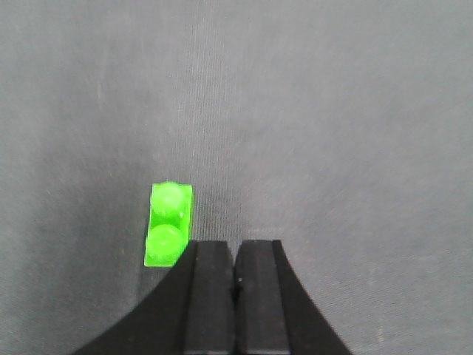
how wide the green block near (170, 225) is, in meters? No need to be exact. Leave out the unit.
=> 0.03
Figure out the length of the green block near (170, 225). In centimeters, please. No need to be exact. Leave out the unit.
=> 6
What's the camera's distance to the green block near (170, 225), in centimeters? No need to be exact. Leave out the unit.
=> 27
